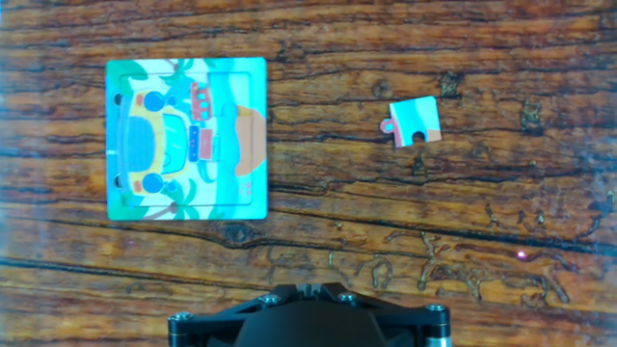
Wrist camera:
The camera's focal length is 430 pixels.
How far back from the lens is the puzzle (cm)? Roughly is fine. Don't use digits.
Forty-one centimetres
